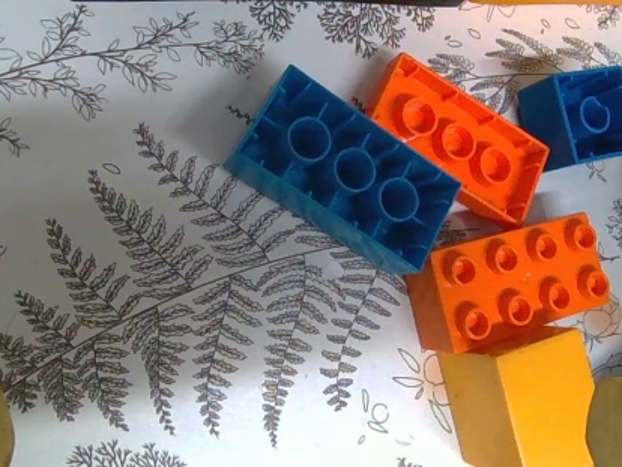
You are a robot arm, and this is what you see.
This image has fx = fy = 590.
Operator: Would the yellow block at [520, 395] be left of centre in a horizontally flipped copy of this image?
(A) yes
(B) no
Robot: A
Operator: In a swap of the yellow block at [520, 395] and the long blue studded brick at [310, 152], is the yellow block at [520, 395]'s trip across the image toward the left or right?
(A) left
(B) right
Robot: A
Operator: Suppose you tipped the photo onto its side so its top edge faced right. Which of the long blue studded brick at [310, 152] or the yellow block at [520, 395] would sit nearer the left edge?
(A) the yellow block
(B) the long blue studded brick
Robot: A
